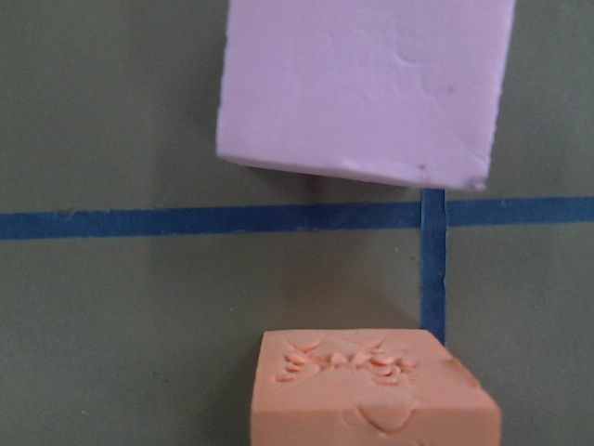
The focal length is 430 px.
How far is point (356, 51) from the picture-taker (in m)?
0.094

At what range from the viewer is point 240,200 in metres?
0.156

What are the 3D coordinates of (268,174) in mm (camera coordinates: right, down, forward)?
(-10, -18, 155)

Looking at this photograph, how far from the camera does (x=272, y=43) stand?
0.306 feet

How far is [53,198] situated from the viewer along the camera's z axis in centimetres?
15.4

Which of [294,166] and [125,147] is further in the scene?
[125,147]

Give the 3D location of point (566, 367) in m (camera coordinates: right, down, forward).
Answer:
(0.105, 0.055, 0.166)

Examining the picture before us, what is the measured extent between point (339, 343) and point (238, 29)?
0.101m

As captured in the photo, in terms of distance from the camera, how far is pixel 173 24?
148mm

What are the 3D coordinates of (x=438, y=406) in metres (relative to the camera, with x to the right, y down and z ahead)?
(0.034, 0.043, 0.103)

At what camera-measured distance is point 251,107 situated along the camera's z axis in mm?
95

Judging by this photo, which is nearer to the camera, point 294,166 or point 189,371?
point 294,166

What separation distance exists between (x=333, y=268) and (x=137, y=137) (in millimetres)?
85

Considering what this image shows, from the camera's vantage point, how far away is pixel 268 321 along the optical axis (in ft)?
0.529

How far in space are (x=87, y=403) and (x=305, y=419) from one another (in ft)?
0.342

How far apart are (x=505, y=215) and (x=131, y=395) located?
15.5 centimetres

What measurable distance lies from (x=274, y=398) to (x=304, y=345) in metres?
0.036

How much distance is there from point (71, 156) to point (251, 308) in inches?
3.31

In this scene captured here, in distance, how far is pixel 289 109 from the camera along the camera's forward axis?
0.311 feet

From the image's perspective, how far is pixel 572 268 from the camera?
16.2 centimetres
